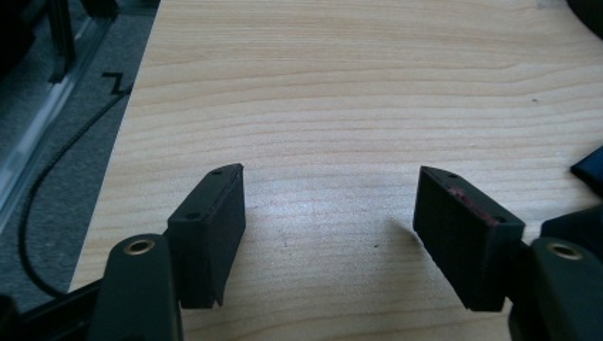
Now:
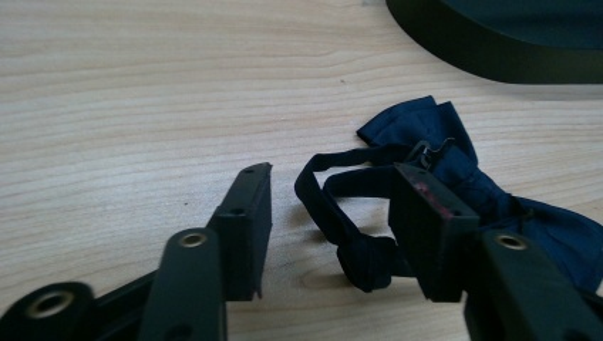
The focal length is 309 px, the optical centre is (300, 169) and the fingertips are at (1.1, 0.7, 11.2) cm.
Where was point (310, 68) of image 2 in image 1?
[492, 84]
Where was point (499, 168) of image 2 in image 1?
out of view
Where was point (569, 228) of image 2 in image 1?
out of view
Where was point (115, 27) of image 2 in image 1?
[272, 32]
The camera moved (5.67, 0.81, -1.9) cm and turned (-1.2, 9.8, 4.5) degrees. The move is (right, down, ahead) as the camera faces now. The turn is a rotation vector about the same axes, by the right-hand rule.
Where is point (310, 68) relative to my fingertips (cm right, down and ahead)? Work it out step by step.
In image 1: (492, 84)
Lens distortion: small
Corrected for the turn = (492, 84) rotated by (1.2, -9.8, -4.5) degrees = (419, 73)
Disparity in x = 419 - 310 = 109 px
Pixels from centre = 419 - 300 = 119 px
Depth = (focal length * move right - pixels from centre * move ahead) / disparity = (309 * 5.67 - 119 * (-1.9)) / 109 = (1752.03 - (-226.1)) / 109 = 1978.13 / 109 = 18.1 cm
Right of the camera = (x - centre x) * depth / focal length = (310 - 300) * 18.1 / 309 = 0.6 cm
Down from the camera = (y - centre y) * depth / focal length = (68 - 169) * 18.1 / 309 = -5.9 cm
From the fingertips = (right, down, depth) - fingertips = (0.6, -5.9, 18.1) - (1.1, 0.7, 11.2) = (-0.5, -6.6, 6.9) cm
Between the fingers? no
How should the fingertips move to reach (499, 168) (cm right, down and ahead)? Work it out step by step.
In image 1: out of view, so can't triangulate
Depth by eye ~ 16.4 cm
Right of the camera = (x - centre x) * depth / focal length = (499 - 300) * 16.4 / 309 = 10.6 cm
Down from the camera = (y - centre y) * depth / focal length = (168 - 169) * 16.4 / 309 = -0.1 cm
From the fingertips = (right, down, depth) - fingertips = (10.6, -0.1, 16.4) - (1.1, 0.7, 11.2) = (9.5, -0.8, 5.2) cm
Between the fingers? no
